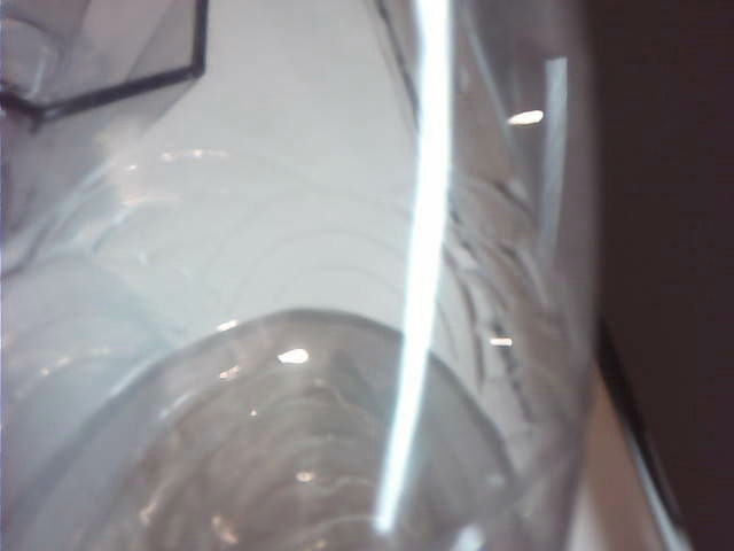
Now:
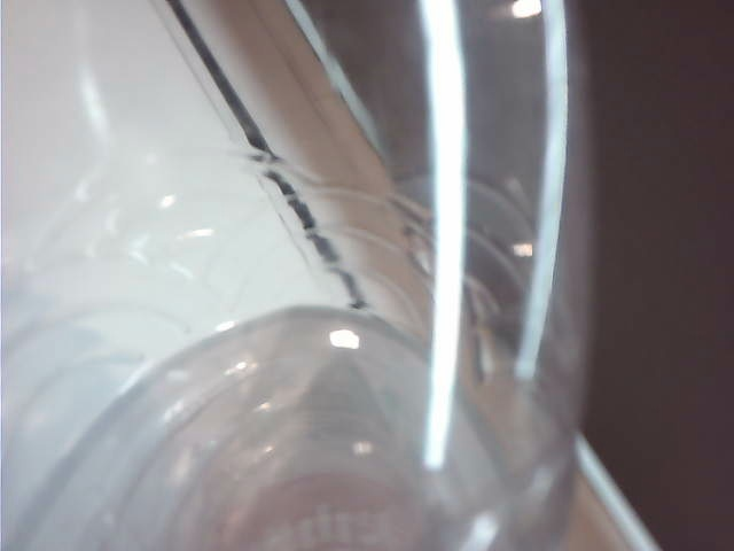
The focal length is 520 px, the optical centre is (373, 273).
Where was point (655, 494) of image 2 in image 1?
out of view
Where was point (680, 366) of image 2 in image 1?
out of view
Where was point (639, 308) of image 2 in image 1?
out of view
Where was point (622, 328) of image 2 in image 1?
out of view
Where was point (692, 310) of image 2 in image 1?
out of view
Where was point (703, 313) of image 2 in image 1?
out of view
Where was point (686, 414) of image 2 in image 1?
out of view
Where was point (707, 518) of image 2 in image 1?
out of view
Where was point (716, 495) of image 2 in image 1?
out of view
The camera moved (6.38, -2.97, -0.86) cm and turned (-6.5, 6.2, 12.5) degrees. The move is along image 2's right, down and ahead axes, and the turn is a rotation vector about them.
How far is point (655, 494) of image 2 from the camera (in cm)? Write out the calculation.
Match in image 1: out of view, so can't triangulate
Estimated depth: about 45.1 cm
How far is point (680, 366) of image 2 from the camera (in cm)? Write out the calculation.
Match in image 1: out of view, so can't triangulate
Estimated depth: about 40.3 cm
